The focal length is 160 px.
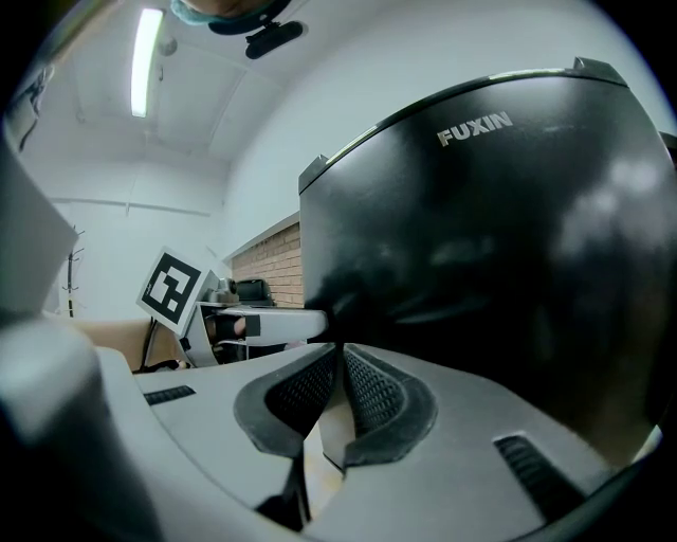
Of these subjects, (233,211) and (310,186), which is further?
(233,211)

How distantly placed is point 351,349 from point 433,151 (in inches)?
5.88

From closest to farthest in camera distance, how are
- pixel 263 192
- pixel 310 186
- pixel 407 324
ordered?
pixel 407 324
pixel 310 186
pixel 263 192

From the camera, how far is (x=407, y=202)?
0.109 m

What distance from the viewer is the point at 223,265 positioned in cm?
212.0

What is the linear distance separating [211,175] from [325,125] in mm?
2481

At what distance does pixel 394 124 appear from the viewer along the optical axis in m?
0.108

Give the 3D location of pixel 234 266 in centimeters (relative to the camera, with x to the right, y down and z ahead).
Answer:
(-146.8, -0.3, 201.0)

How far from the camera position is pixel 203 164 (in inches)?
72.98

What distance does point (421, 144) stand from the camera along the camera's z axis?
0.314ft

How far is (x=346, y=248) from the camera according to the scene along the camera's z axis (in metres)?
0.151

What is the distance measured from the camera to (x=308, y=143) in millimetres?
762

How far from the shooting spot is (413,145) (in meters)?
0.100

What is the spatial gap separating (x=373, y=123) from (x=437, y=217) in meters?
0.669

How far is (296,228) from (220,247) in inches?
72.22

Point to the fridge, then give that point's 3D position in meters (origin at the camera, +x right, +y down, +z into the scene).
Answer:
(477,233), at (0.084, -0.020, 0.079)

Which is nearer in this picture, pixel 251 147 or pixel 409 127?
pixel 409 127

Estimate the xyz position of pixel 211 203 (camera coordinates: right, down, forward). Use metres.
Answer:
(-1.986, -0.971, 2.001)
